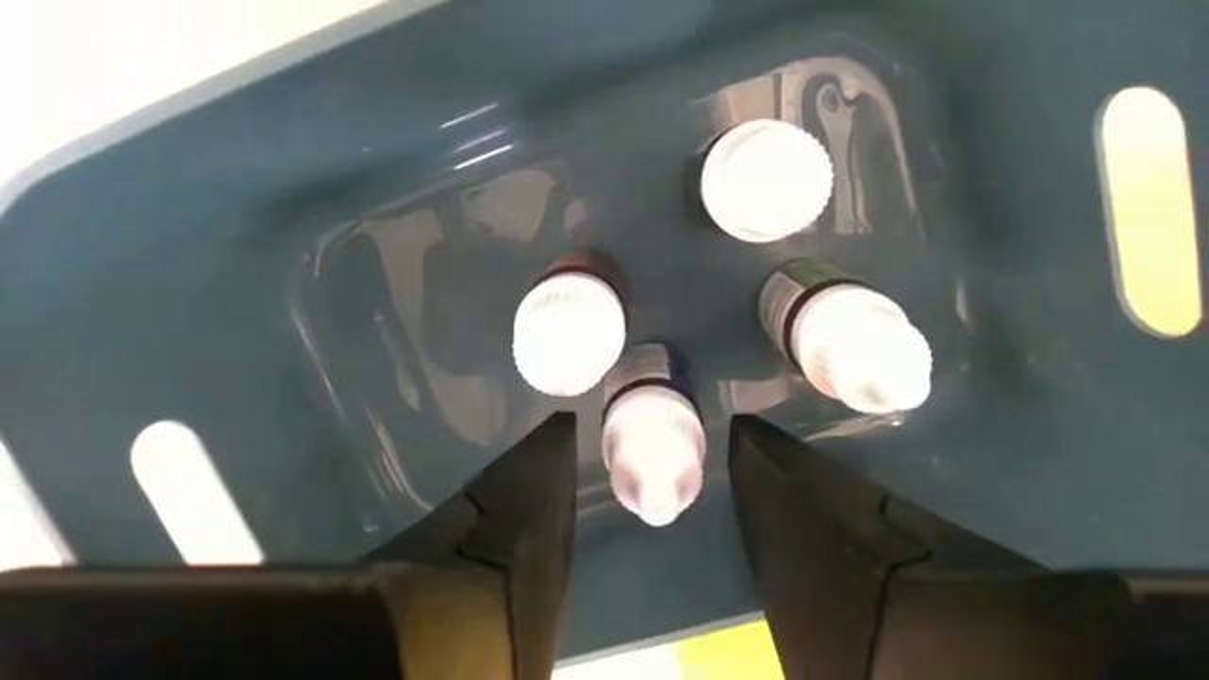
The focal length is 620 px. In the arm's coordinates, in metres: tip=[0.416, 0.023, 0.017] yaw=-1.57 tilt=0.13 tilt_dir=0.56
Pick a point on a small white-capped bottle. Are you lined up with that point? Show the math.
Small white-capped bottle: at (652, 435)
Where the gripper would land: (661, 442)
Error right in the image ≈ -0.002 m
Error up in the image ≈ 0.008 m
Image right, in the arm's axes = (cos(yaw), sin(yaw)) = (cos(-1.57), sin(-1.57)) = (0.001, -1.000)
Image up, in the arm's axes = (-sin(yaw), cos(yaw)) = (1.000, 0.001)
Move = error right × image right + error up × image up = -0.002 × (0.001, -1.000) + 0.008 × (1.000, 0.001) = (0.008, 0.002) m
Target = tip + move = (0.416, 0.023) + (0.008, 0.002) = (0.424, 0.025) m
Distance to move = √(0.008² + 0.002²) = 0.008 m
Lined up (within 0.02 m)? 0.008 < 0.02, so yes
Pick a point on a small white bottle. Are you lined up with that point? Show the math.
Small white bottle: at (569, 323)
Where the gripper would land: (661, 442)
Error right in the image ≈ -0.014 m
Error up in the image ≈ 0.025 m
Image right, in the arm's axes = (cos(yaw), sin(yaw)) = (cos(-1.57), sin(-1.57)) = (0.001, -1.000)
Image up, in the arm's axes = (-sin(yaw), cos(yaw)) = (1.000, 0.001)
Move = error right × image right + error up × image up = -0.014 × (0.001, -1.000) + 0.025 × (1.000, 0.001) = (0.025, 0.014) m
Target = tip + move = (0.416, 0.023) + (0.025, 0.014) = (0.441, 0.037) m
Distance to move = √(0.025² + 0.014²) = 0.029 m
Lined up (within 0.02 m)? 0.029 ≥ 0.02, so no
